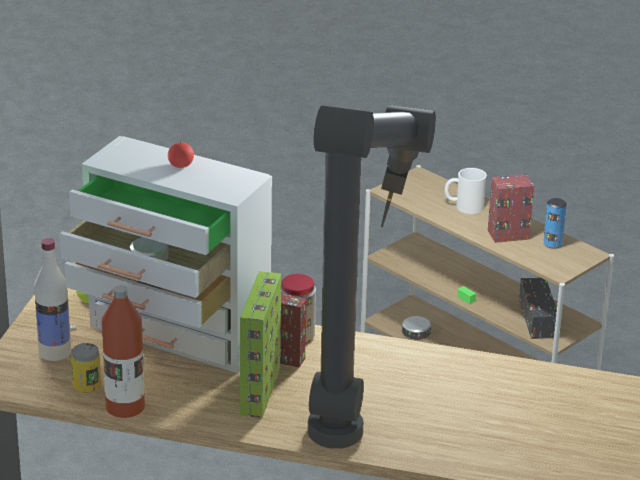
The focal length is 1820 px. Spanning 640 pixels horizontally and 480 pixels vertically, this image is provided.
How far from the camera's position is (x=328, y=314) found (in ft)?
12.544

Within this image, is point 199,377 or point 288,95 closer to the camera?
point 199,377

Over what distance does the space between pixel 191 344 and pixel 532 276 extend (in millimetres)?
2206

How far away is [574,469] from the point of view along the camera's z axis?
3.921 meters

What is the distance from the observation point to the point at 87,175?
414.6 cm

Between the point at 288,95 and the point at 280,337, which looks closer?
the point at 280,337

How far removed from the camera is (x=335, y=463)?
12.929 feet

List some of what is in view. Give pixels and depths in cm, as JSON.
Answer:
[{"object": "box", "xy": [260, 344], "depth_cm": 395.9}]

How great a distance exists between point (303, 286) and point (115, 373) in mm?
520

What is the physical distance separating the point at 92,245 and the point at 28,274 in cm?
212.5

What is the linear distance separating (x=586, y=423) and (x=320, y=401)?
61.4cm

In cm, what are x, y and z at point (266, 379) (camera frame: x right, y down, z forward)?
(-11.9, 31.1, 405.3)

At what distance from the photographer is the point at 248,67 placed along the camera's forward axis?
24.820 feet

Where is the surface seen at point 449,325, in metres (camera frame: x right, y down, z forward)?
(0.389, 0.257, 5.466)

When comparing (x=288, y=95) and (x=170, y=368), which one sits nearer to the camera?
(x=170, y=368)

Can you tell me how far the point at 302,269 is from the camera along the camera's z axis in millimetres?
6179

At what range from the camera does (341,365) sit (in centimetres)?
388.2

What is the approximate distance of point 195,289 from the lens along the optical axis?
3.961 metres
